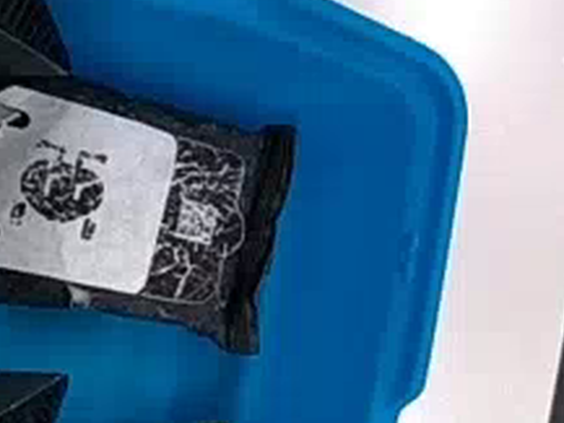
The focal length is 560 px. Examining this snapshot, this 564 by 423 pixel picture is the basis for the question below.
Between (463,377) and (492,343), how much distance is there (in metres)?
0.027

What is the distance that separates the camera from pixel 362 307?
0.675 feet

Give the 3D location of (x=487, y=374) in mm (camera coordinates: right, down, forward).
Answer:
(116, 93, 317)

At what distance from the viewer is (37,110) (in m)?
0.179

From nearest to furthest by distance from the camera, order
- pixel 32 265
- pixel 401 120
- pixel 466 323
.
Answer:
pixel 32 265
pixel 401 120
pixel 466 323

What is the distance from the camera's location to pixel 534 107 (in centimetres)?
32.7

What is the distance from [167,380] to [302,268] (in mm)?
73

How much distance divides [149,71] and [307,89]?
0.056 metres

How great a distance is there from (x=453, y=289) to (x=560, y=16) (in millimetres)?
176

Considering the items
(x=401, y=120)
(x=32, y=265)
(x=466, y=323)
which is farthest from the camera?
(x=466, y=323)

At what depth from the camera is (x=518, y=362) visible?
32.8 cm

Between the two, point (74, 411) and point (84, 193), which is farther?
point (74, 411)

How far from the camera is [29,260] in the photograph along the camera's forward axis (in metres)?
0.176

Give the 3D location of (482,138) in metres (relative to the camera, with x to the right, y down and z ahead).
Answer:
(0.110, -0.040, 0.311)

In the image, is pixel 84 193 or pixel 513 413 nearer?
pixel 84 193

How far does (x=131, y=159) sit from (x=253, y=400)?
0.380 ft

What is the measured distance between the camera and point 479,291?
31.2 cm

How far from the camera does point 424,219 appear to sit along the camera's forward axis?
19.7 cm

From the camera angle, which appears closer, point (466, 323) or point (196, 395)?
point (196, 395)

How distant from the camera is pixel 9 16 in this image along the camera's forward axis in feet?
0.433

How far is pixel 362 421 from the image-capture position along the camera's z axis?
196mm

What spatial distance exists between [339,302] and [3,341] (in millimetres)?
125

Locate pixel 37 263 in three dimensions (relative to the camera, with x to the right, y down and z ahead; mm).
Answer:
(-78, 17, 177)
